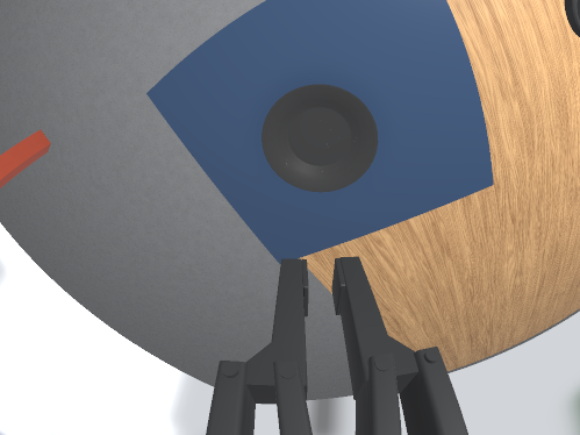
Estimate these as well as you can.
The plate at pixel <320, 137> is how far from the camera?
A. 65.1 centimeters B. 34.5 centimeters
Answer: B.
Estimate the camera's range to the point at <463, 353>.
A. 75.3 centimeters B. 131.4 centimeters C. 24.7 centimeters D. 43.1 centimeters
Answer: A.
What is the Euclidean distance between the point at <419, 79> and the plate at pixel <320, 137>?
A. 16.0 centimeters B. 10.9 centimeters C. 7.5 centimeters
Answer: A.
